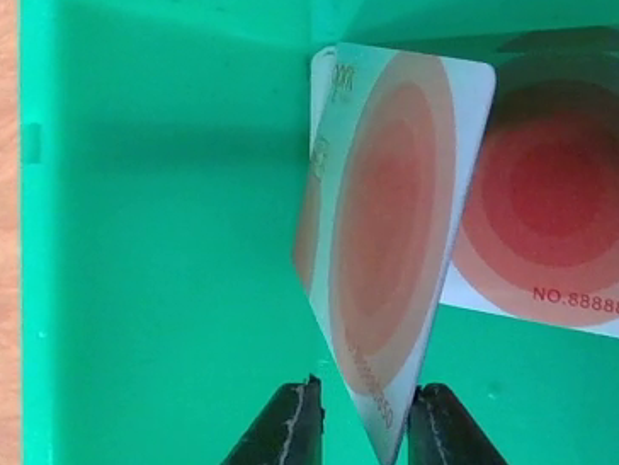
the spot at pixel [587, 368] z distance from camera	5 inches.
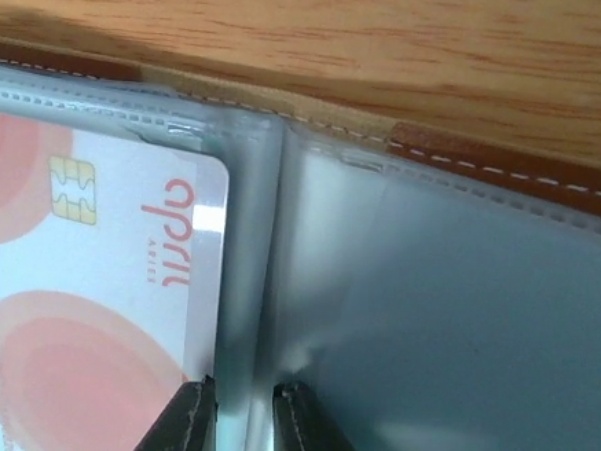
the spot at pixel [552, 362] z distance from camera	3 inches.
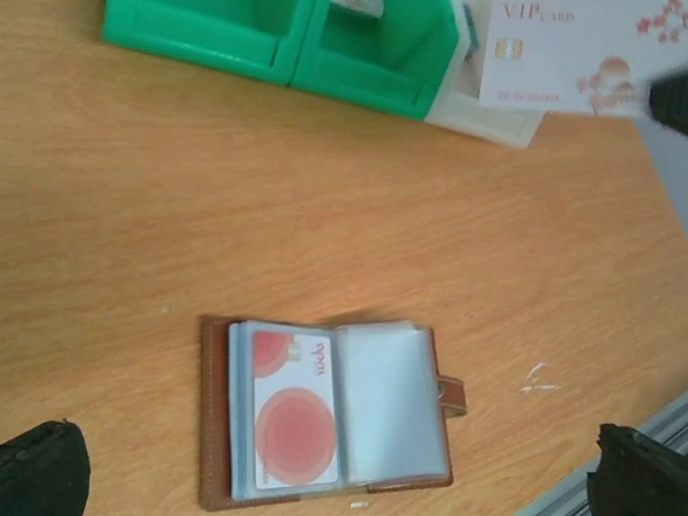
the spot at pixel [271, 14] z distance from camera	15 inches.
